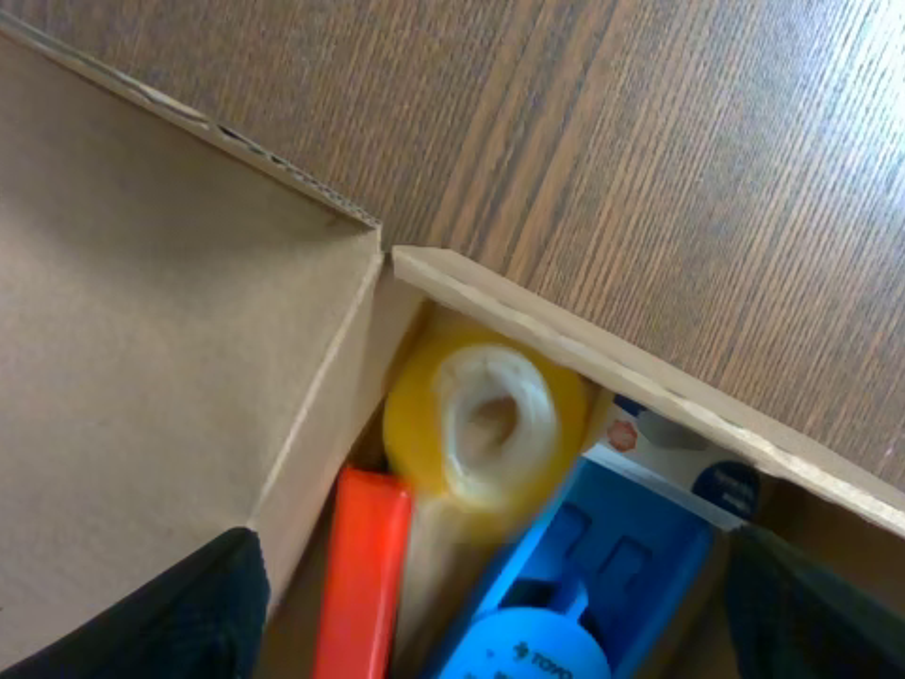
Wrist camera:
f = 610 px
**Question:** Relative to the gripper, how far over to the left or right is the yellow tape roll located at [483, 419]?
**Answer:** left 0.5 cm

**Question:** How far apart are the jaw tips and the orange marker located at [361, 576]?
[A] 3.6 cm
[B] 2.2 cm
[C] 5.9 cm
[D] 9.6 cm
**Answer:** D

**Question:** how far away is the yellow tape roll located at [483, 419] from the camera in this shot
[A] 19.1 cm
[B] 37.2 cm
**Answer:** A

